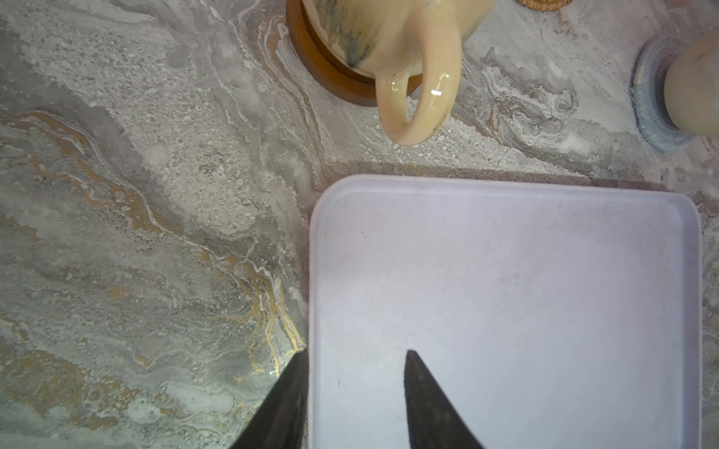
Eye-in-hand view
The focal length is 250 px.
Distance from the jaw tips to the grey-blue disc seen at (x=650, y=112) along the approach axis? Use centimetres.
About 19.6 centimetres along the axis.
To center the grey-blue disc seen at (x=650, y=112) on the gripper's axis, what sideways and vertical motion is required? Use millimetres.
The gripper should go 282 millimetres right and 66 millimetres up.
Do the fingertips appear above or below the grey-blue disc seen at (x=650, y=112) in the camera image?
The fingertips appear below the grey-blue disc seen at (x=650, y=112) in the camera image.
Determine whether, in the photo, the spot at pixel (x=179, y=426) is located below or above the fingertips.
The spot at pixel (x=179, y=426) appears below the fingertips in the photo.
